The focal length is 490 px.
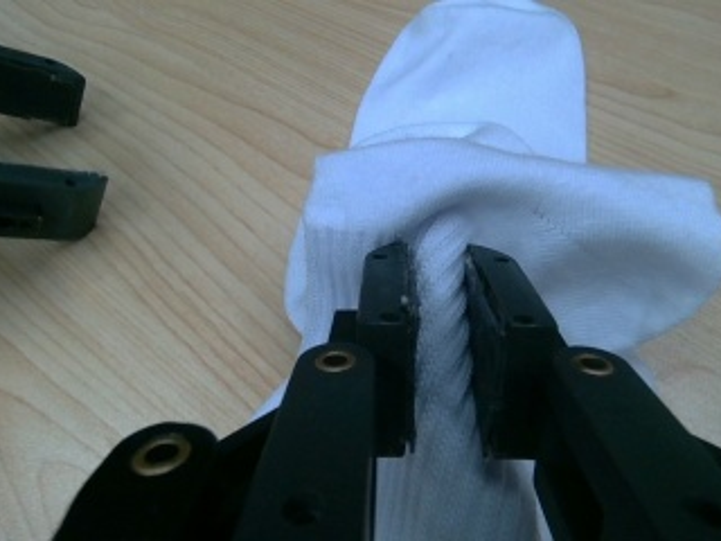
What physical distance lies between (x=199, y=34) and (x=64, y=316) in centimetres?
13.9

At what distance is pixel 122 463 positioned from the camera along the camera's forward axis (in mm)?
57

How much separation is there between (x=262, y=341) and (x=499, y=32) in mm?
144

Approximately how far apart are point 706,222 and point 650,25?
0.471ft

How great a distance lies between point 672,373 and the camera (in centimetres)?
12.4

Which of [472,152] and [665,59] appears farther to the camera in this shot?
[665,59]

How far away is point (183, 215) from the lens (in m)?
0.173

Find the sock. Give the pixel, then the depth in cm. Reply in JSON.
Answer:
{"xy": [503, 213], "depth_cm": 10.3}

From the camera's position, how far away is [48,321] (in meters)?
0.158

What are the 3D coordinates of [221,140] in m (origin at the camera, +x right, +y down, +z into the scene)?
(-0.052, -0.049, 0.189)

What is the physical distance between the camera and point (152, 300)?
15.6 cm

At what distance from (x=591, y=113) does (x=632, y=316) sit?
0.097 meters

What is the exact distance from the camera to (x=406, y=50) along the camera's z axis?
193 mm

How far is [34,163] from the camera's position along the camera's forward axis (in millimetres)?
194

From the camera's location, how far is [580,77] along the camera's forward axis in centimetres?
17.7

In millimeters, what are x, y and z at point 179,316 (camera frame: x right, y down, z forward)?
(-55, 14, 152)

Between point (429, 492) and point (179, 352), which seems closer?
point (429, 492)

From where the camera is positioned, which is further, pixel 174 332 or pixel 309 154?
pixel 309 154
